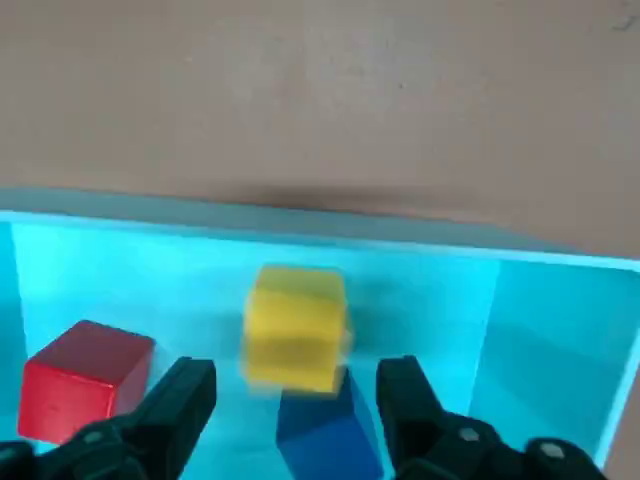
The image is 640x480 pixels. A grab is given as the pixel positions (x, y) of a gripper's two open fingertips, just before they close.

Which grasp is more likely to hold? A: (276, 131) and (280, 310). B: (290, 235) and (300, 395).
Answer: B

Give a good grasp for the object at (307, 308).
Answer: [[231, 314], [360, 325]]

